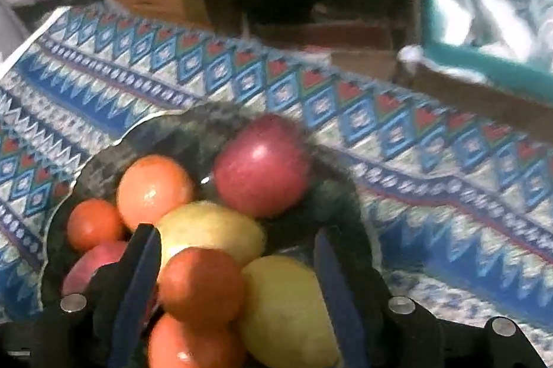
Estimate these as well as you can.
the apple at (262, 170) physical width: 70 mm
measured depth of the bowl at (193, 136): 328 mm
the orange at (154, 186) → the bowl at (193, 136) length: 79 mm
